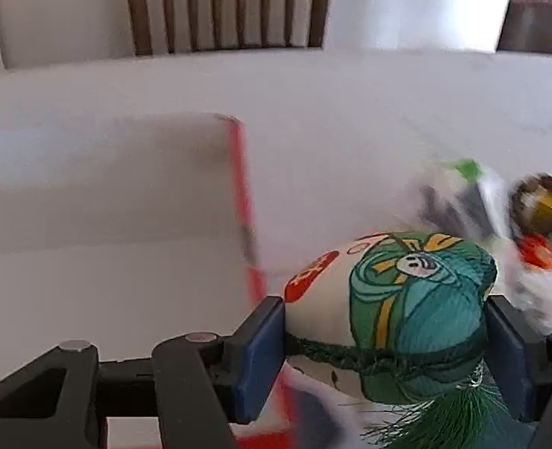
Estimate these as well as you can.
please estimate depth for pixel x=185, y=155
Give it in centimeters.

approximately 37.9 centimeters

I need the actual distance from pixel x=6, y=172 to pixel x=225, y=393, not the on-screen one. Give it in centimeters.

approximately 32.8 centimeters

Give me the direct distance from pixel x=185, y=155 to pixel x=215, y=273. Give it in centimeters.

approximately 8.9 centimeters

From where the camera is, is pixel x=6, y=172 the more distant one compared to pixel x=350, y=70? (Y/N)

N

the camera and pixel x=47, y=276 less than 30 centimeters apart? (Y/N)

N

